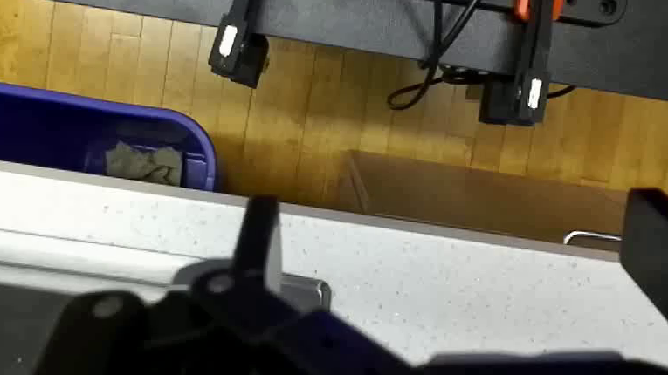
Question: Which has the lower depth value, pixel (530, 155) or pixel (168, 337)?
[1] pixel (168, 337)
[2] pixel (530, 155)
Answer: 1

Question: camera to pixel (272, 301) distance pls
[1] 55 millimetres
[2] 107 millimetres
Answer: 2

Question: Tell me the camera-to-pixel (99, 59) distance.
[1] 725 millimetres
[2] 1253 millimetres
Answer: 2

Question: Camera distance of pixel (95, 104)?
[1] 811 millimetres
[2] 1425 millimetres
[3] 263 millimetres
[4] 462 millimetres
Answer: 1

